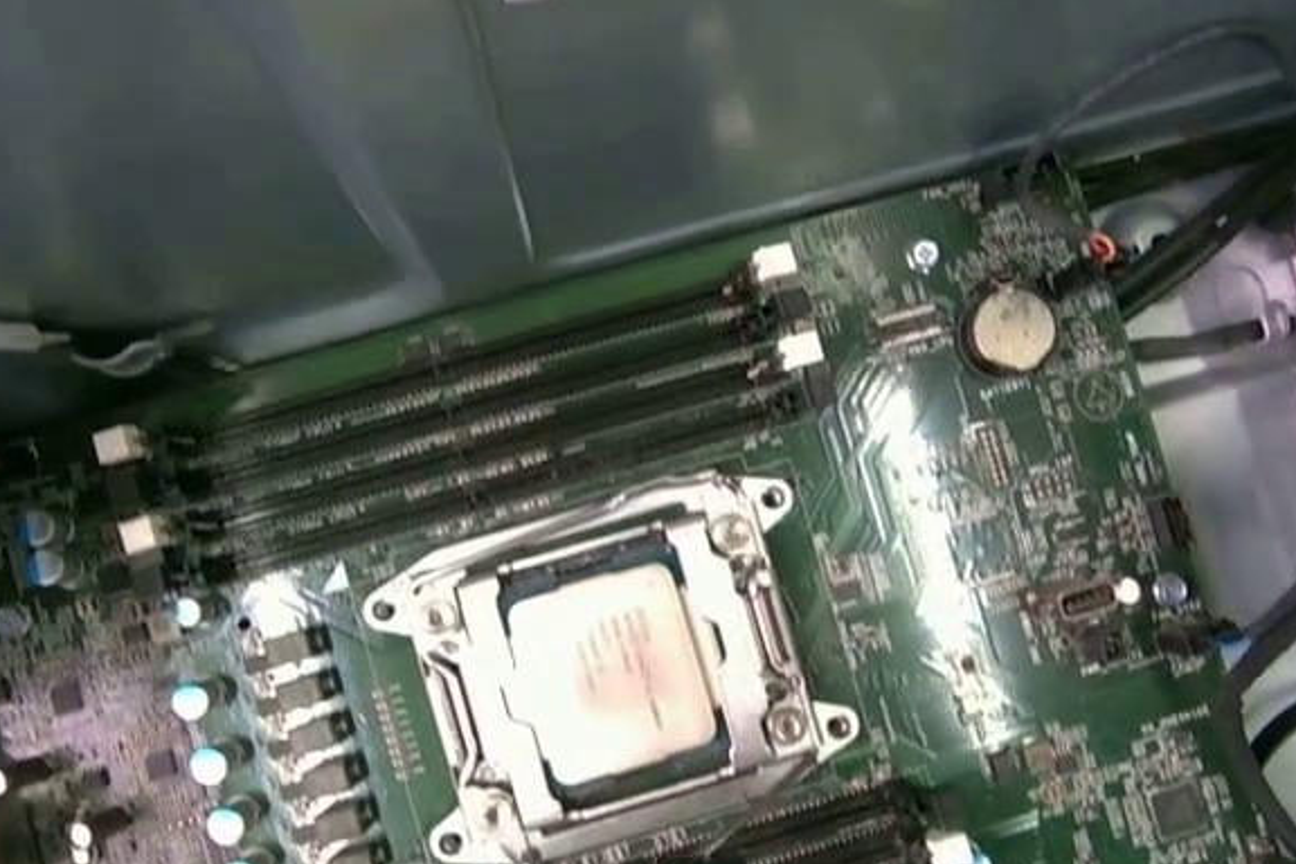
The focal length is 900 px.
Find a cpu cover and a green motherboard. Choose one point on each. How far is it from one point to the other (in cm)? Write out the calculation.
Cpu cover: at (712, 556), depth ≈ 20.4 cm
Green motherboard: at (995, 556), depth ≈ 21.4 cm
Gap across the image ≈ 6.9 cm
Depth gap = 21.4 - 20.4 = 1.0 cm
Distance = √(gap across the image² + depth gap²) = √(6.9² + 1.0²) = 7.0 cm
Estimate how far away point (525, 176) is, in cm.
15.9
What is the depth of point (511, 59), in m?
0.123
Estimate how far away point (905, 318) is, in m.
0.215
